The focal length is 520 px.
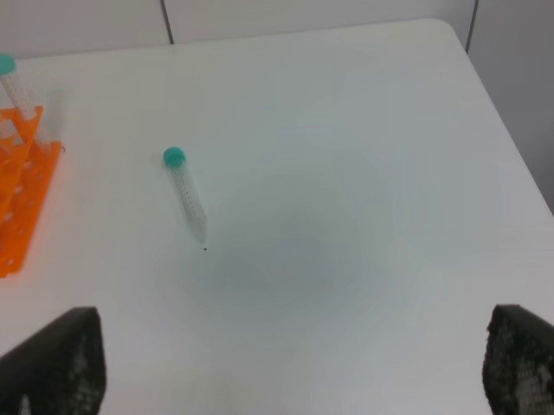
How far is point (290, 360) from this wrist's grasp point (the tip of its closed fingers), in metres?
0.281

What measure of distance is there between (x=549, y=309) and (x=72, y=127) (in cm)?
50.5

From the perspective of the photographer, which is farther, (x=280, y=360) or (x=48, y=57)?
(x=48, y=57)

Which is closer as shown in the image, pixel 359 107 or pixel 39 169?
pixel 39 169

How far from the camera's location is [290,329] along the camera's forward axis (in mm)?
406

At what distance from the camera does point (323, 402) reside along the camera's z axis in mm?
367

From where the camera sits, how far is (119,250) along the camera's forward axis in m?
0.469

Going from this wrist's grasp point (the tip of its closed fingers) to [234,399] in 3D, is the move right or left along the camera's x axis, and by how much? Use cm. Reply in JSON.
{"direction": "left", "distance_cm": 3.4}

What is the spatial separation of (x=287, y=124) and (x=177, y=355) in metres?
0.283

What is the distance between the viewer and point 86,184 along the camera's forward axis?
20.76 inches

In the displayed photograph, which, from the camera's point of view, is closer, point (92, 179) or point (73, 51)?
point (92, 179)

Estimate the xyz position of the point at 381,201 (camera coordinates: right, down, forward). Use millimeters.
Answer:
(99, -10, 488)

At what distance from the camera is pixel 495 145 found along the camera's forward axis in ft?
1.731

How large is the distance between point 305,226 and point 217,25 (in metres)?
0.344

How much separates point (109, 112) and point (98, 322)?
53.0 centimetres

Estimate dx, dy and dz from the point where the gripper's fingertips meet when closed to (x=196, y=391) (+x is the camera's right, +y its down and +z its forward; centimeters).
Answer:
(-6.1, 9.9, 25.9)

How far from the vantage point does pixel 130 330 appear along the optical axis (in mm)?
414

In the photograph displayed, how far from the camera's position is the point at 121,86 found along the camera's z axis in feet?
2.090

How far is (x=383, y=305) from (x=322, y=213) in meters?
0.108

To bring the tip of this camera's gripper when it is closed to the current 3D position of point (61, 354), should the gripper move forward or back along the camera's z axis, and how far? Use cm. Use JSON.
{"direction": "back", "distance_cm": 2.1}

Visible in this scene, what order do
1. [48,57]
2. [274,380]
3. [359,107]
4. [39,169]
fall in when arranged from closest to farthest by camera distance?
[274,380], [39,169], [359,107], [48,57]

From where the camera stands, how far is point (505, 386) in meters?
0.110

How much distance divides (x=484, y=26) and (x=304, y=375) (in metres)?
0.569

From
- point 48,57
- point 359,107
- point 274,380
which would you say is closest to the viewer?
point 274,380

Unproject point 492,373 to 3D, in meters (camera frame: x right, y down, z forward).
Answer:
(0.048, 0.036, 0.117)

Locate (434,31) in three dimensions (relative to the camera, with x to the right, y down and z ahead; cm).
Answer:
(20.4, -23.1, 67.4)

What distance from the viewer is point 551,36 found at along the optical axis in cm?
74.1
